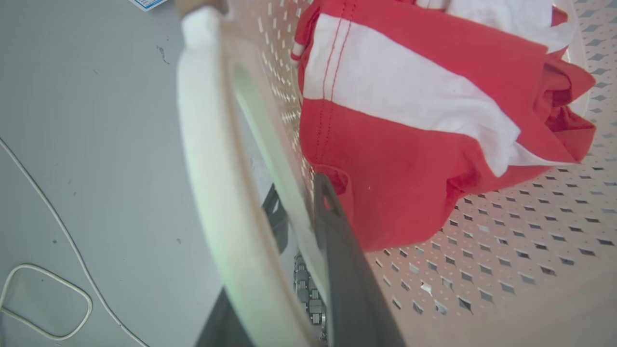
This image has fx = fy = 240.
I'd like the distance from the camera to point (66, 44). roughly 47.3 centimeters
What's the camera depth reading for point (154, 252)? roughly 55.9 centimeters
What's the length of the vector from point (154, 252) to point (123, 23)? roughly 50.8 centimeters
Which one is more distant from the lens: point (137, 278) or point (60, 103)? point (137, 278)
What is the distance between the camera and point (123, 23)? roughly 46.4 centimeters
